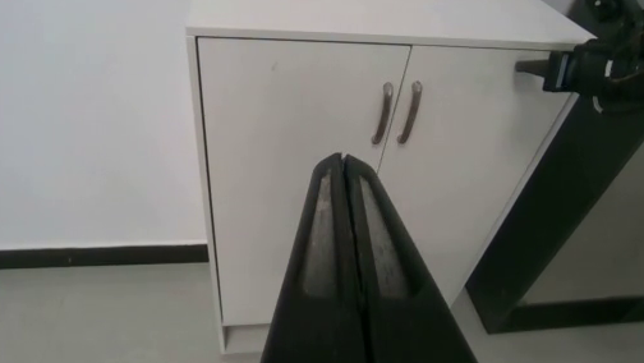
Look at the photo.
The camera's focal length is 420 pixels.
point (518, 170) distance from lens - 26 inches
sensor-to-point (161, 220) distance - 39 inches
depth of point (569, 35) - 22 inches
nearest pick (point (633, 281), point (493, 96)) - point (493, 96)
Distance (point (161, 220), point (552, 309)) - 39 inches
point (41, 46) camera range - 27 inches
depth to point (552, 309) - 42 inches
